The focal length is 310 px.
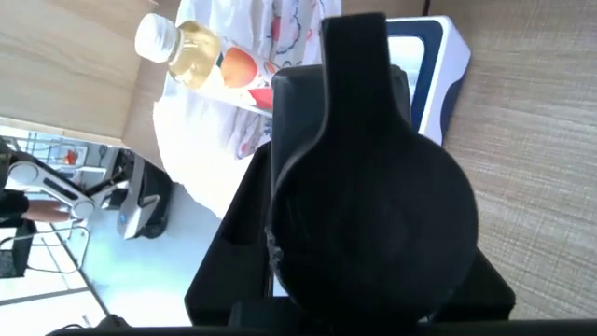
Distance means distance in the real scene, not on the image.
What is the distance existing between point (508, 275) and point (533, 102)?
136 millimetres

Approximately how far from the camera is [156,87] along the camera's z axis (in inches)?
25.56

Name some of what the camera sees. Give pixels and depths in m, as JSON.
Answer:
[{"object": "bottle", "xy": [201, 51], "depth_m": 0.286}, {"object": "scanner", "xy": [446, 70], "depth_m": 0.231}]

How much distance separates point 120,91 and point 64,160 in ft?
9.370

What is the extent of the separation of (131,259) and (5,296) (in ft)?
4.018

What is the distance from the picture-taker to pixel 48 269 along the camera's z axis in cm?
282.5

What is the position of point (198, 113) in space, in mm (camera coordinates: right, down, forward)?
(-149, -78, 450)

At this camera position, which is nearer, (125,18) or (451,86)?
(451,86)

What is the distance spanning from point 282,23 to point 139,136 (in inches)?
17.22

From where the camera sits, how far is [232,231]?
0.084 m

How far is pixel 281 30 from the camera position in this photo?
420mm

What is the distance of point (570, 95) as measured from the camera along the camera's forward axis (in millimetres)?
222

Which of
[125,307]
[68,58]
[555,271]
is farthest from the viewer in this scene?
[125,307]

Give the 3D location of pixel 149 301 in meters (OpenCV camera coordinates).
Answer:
(-0.984, 0.897, 1.978)

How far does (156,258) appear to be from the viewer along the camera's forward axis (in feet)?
6.598

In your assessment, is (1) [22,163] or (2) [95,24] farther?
(1) [22,163]

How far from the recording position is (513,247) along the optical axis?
22.9 centimetres

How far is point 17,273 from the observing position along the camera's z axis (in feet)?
8.564
